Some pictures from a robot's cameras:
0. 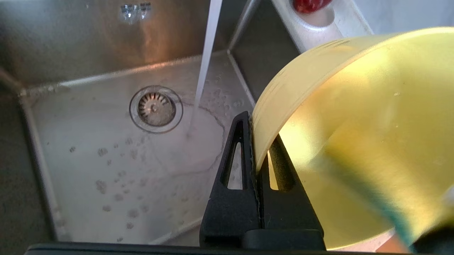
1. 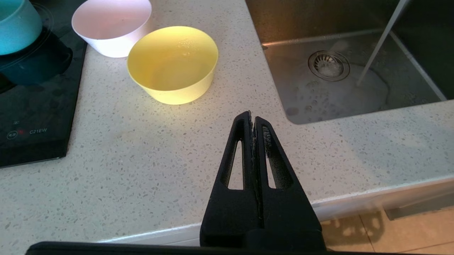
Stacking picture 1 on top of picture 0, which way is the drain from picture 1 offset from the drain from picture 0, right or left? Right.
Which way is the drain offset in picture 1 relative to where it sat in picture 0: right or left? Right.
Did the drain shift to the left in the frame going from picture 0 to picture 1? No.
